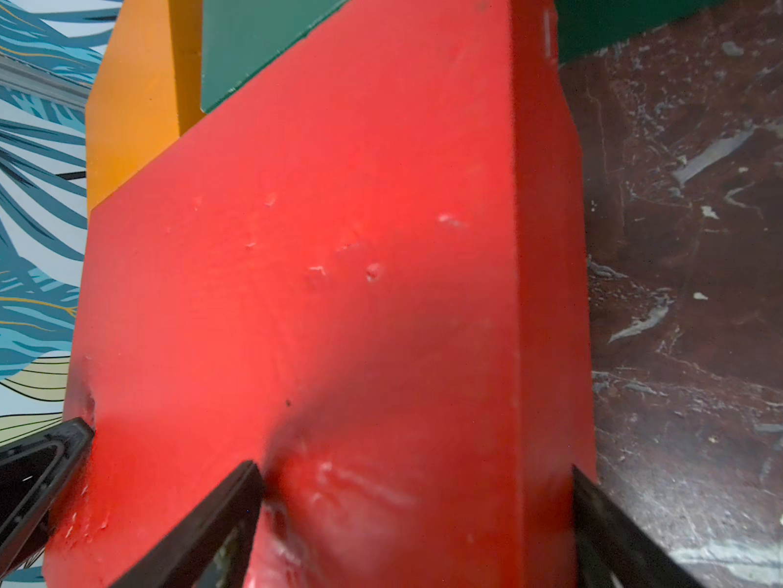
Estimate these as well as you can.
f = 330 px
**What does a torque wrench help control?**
It helps control how tightly a bolt or nut is turned.

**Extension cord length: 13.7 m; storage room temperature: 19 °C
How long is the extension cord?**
The extension cord is 13.7 m long.

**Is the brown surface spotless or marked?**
The brown surface is marked with pale scuffs and specks.

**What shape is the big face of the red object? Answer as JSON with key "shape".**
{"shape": "four-sided"}

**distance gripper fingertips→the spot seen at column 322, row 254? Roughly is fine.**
~64 mm

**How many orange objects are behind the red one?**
Just one

